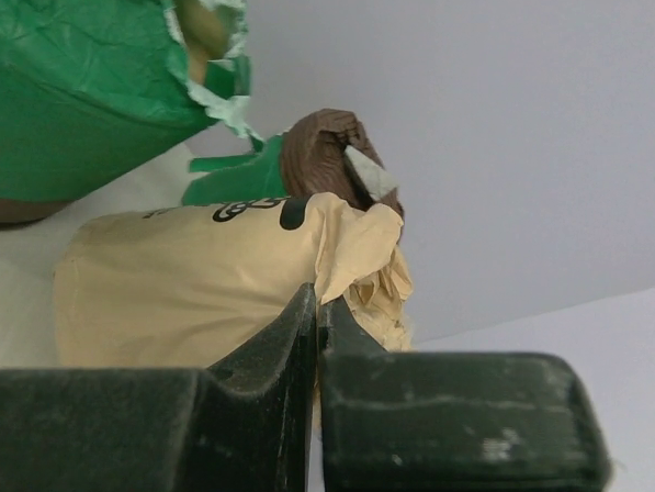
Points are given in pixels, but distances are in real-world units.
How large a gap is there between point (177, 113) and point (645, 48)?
336 millimetres

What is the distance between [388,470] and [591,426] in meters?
0.02

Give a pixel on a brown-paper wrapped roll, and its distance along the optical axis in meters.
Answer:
(189, 277), 0.158 meters

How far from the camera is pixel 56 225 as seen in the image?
0.720ft

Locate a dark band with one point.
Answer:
(320,160)

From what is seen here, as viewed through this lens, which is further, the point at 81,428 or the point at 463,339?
the point at 463,339

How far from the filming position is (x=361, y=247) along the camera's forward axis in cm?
14.2

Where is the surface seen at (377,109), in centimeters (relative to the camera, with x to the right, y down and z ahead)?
(4.2, -11.4, 35.6)

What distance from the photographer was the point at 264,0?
30.4cm

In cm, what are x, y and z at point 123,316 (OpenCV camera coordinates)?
(-7.7, 2.7, 16.4)

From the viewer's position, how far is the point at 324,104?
1.176 feet

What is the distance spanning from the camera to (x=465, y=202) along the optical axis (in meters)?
0.42

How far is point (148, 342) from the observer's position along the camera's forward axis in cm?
15.8

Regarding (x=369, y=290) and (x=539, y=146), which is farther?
(x=539, y=146)

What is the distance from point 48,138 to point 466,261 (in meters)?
0.42

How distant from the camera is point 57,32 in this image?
0.11m

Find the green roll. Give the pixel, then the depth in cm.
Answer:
(79, 78), 11.3 cm

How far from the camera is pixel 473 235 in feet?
1.46

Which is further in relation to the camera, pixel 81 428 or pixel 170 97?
pixel 170 97

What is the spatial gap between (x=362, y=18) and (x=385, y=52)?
30 mm
